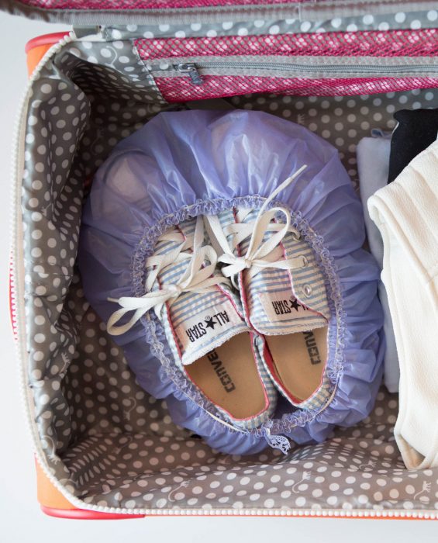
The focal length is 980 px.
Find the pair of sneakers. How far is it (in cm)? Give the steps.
Location: (240, 311)
Endpoints: (194, 218), (296, 406)
Size in pixels = √((296 − 194)² + (406 − 218)²) = 214 px
True size ≈ 21.1 cm
Distance = focal length × true size ÷ size in pixels = 980 × 21.1 ÷ 214 = 96.6 cm
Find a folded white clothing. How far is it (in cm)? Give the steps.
Location: (370, 185)
Endpoints: (370, 139), (391, 390)
Size in pixels = √((391 − 370)² + (390 − 139)²) = 252 px
True size ≈ 25.1 cm
Distance = focal length × true size ÷ size in pixels = 980 × 25.1 ÷ 252 = 97.6 cm
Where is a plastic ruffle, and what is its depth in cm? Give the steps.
Location: (208, 187)
Endpoints: (146, 126), (353, 424)
Size in pixels = √((353 − 146)² + (424 − 126)²) = 363 px
True size ≈ 35.4 cm
Distance = focal length × true size ÷ size in pixels = 980 × 35.4 ÷ 363 = 95.6 cm
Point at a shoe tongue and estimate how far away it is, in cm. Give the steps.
Location: (198, 313)
Endpoints: (178, 226), (208, 351)
Size in pixels = √((208 − 178)² + (351 − 226)²) = 129 px
True size ≈ 12.7 cm
Distance = focal length × true size ÷ size in pixels = 980 × 12.7 ÷ 129 = 96.5 cm
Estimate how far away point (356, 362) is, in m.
0.949
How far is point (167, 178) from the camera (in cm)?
95.4
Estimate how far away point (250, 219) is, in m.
0.964
